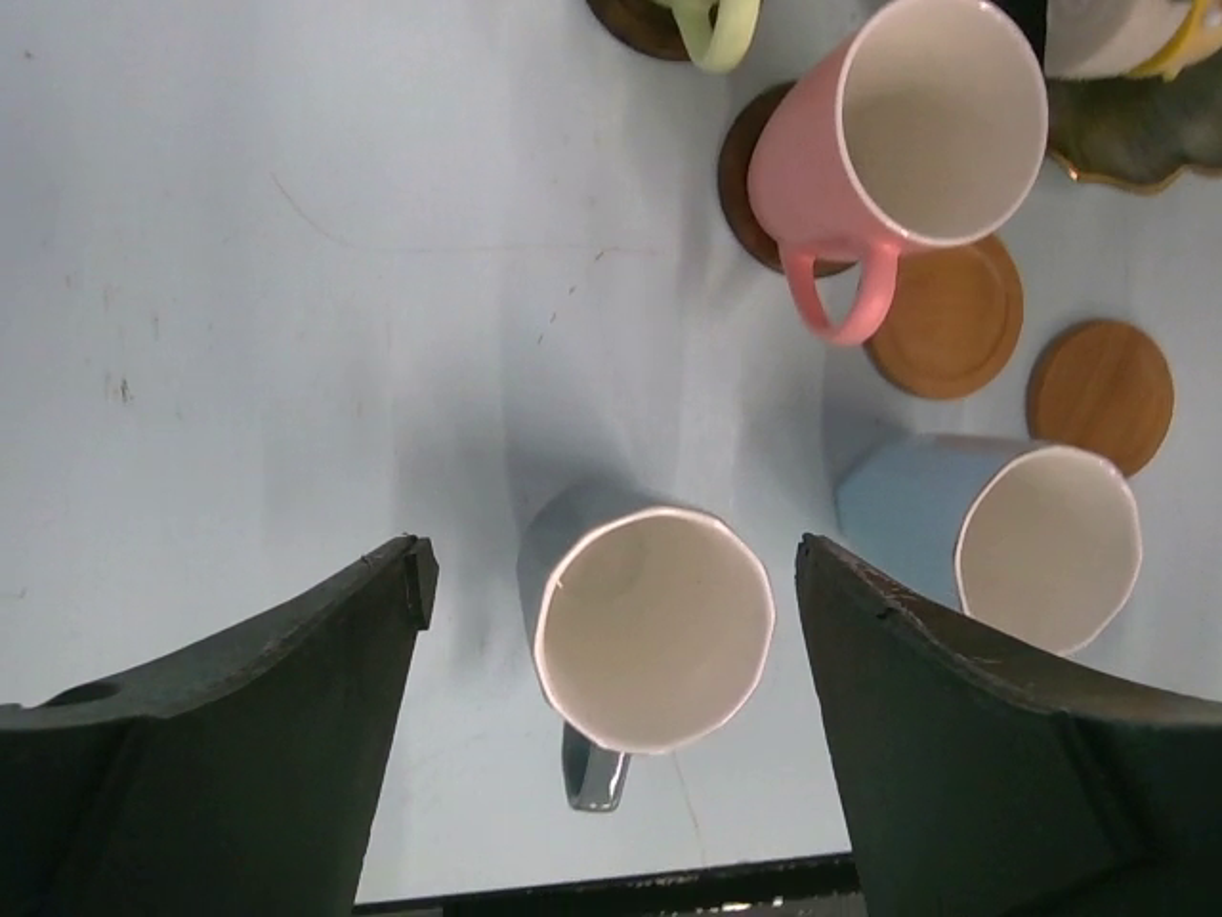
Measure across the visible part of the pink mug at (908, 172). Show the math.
Actual size ≈ 8.1 cm
Edge pixels: (817, 63), (967, 241)
Size in pixels = √((967 - 817)² + (241 - 63)²) = 233 px
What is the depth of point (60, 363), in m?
0.29
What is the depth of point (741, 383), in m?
0.36
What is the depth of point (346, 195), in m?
0.31
